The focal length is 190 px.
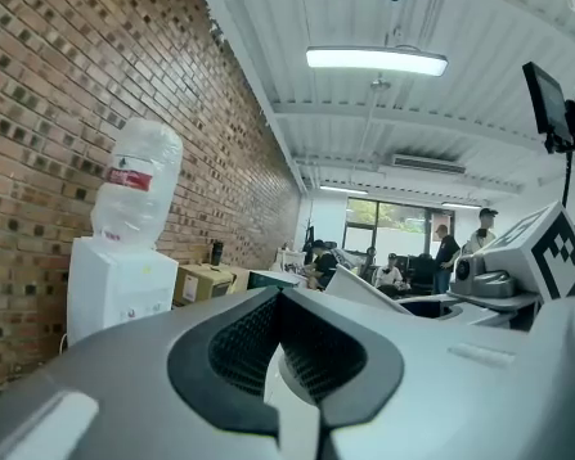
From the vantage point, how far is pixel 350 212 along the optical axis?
473.6cm

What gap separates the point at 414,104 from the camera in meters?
1.939

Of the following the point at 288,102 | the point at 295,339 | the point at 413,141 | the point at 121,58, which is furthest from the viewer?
the point at 413,141

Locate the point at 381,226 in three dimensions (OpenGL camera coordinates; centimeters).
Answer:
(237.0, 3.5, -469.6)

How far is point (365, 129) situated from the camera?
253.6cm

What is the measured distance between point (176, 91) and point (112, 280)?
1061 millimetres

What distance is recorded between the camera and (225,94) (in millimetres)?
1292

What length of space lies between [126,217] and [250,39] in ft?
6.985

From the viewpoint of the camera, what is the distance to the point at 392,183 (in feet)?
13.827

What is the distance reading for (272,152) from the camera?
2588 millimetres

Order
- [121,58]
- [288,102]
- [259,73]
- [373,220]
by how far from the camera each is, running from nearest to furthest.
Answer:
[121,58], [259,73], [288,102], [373,220]

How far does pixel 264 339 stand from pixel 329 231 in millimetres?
4797

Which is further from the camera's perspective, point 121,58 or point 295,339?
point 121,58

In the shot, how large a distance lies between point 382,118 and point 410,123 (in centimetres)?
39.4

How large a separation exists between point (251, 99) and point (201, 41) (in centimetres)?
88.7

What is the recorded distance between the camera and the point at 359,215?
15.367ft

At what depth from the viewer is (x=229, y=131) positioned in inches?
58.88

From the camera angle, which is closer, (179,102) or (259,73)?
(179,102)

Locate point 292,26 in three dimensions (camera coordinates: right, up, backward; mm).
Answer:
(77, 1887, -1221)

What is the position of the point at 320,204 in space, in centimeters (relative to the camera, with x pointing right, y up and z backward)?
(83.3, 61.1, -474.7)

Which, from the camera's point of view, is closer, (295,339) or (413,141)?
(295,339)

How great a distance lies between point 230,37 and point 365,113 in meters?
1.867

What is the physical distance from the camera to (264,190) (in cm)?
259.7
